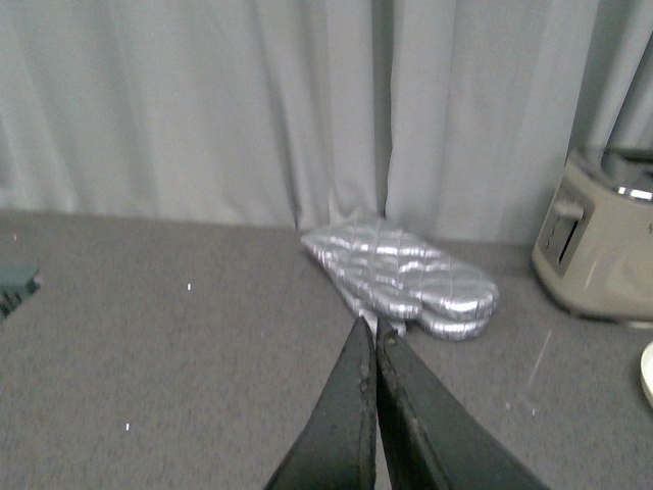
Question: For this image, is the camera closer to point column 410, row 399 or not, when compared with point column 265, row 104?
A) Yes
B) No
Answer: A)

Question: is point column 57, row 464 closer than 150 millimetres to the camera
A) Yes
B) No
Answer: B)

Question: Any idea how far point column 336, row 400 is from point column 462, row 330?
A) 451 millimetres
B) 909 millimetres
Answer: A)

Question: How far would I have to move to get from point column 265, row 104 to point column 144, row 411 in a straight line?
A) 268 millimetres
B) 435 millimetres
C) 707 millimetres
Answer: B)

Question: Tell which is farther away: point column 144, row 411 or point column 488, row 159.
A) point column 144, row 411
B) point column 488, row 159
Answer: B)

